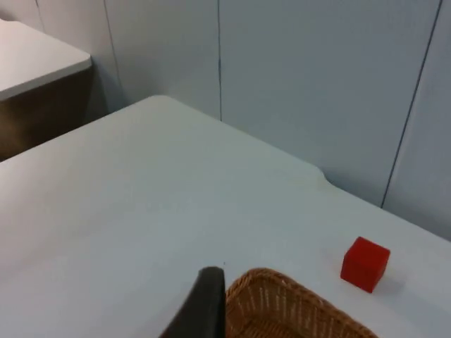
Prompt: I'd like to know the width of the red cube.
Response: approx. 6.2 centimeters

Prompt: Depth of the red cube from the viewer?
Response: approx. 59.4 centimeters

